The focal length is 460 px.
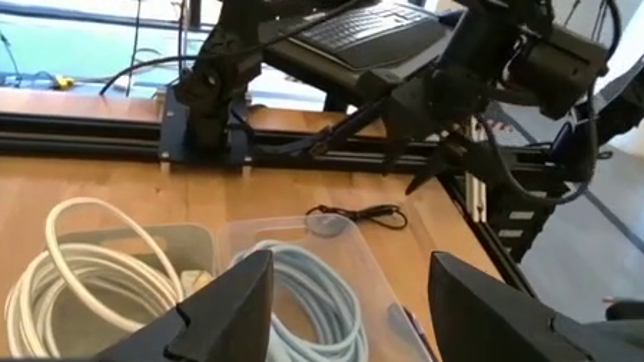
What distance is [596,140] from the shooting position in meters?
0.720

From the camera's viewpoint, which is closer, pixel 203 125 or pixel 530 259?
pixel 203 125

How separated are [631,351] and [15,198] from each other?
586 millimetres

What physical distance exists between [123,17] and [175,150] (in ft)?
8.902

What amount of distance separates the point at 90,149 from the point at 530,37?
515 millimetres

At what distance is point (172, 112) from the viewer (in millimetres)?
665

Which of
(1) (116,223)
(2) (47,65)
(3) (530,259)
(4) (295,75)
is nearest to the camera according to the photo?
(1) (116,223)

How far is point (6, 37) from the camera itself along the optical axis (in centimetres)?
244.7

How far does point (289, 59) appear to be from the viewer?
834 millimetres

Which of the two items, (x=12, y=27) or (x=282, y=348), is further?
(x=12, y=27)

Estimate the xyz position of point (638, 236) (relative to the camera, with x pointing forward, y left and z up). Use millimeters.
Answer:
(2243, -1513, -267)

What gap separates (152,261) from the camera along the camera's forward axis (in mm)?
389

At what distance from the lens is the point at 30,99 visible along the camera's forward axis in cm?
64.8

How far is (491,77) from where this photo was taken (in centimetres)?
45.1

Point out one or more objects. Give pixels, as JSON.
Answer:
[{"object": "black cable", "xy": [377, 212]}]

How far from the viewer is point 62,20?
277.7 centimetres

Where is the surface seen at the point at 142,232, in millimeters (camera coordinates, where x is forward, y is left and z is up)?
(387, 153, -44)

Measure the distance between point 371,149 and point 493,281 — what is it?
63.2 centimetres
